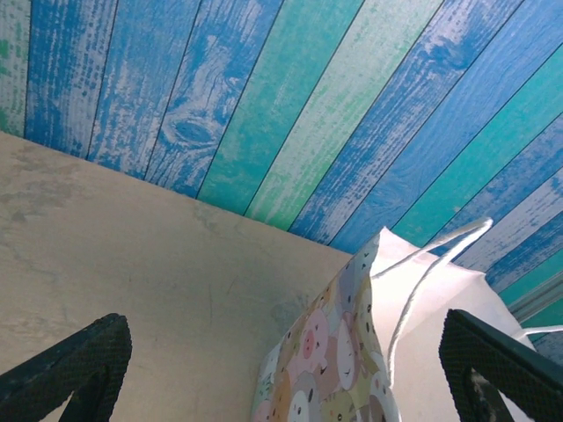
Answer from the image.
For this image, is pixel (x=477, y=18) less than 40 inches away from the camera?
yes
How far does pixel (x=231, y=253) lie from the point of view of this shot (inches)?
roughly 22.0 inches
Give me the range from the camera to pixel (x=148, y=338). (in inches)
roughly 15.8 inches
